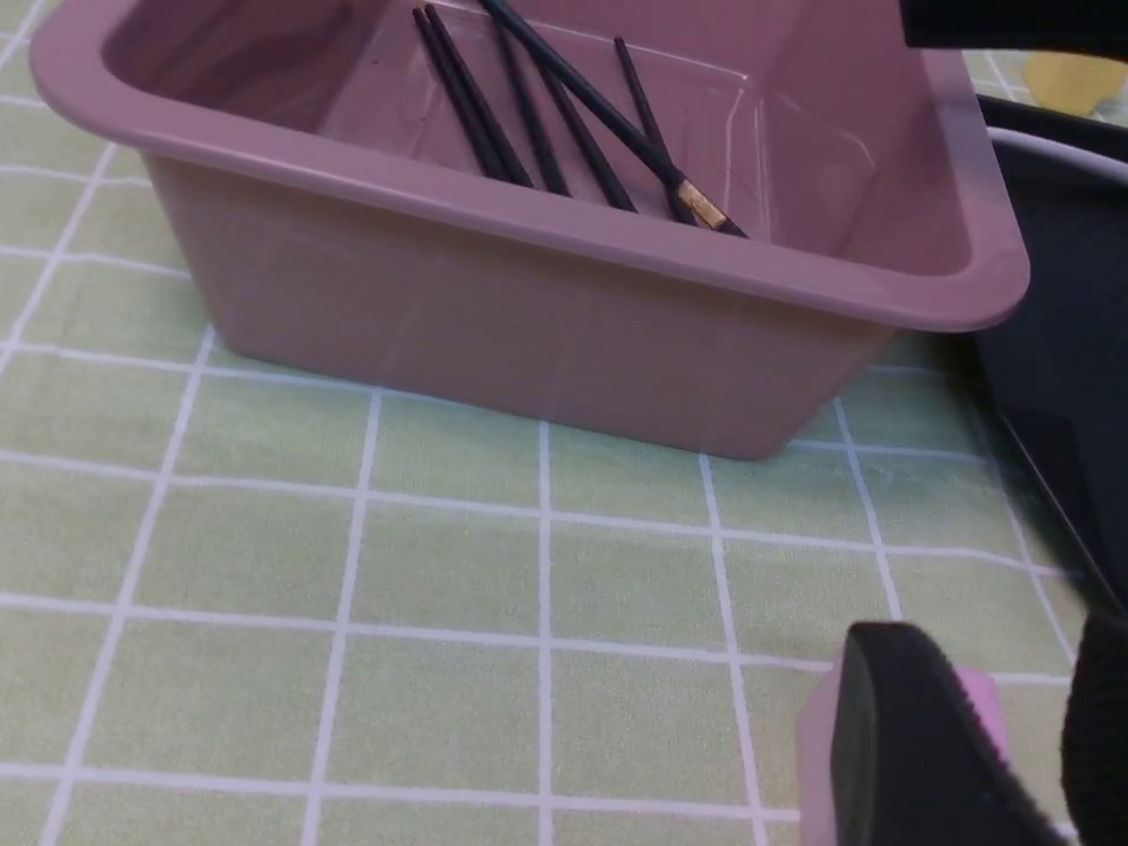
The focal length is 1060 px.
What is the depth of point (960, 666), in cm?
27.5
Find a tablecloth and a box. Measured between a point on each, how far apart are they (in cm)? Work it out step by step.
Tablecloth: pixel (244, 564), depth ~ 24.8 cm
Box: pixel (538, 307), depth ~ 24.8 cm
Offset in the image plane ~ 9.1 cm
Depth offset = 24.8 - 24.8 = 0.0 cm
Total distance = sqrt(offset in the image plane**2 + depth offset**2) = sqrt(9.1**2 + 0.0**2) = 9.1 cm
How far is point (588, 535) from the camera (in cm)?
27.8
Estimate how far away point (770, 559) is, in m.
0.286
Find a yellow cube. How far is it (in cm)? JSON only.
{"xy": [1073, 80], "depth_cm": 50.8}
